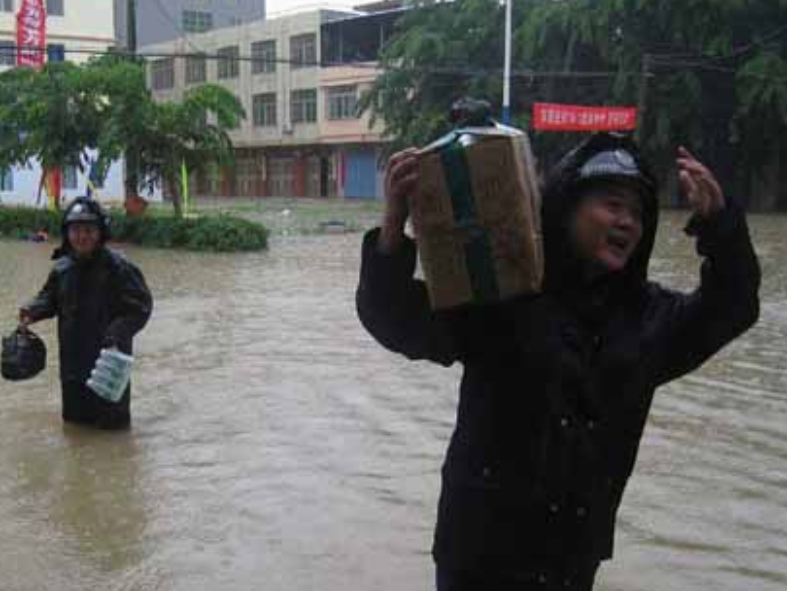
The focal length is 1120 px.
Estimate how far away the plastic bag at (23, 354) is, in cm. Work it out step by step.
Edges: (22, 327), (22, 381)
Physical size ≈ 31.4 cm
Size in the image = 381 − 327 = 54 px
Distance = focal length × physical size ÷ size in the image = 1120 × 31.4 ÷ 54 = 651.3 cm
